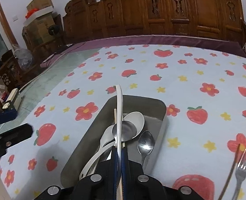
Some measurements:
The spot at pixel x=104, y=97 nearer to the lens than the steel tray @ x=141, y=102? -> no
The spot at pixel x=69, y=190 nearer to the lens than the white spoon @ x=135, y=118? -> yes
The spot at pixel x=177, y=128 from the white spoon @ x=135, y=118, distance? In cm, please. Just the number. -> 8.8
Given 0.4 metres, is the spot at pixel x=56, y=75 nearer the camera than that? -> no
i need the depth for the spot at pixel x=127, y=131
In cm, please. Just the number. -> 25.0
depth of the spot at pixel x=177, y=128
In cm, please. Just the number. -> 25.6
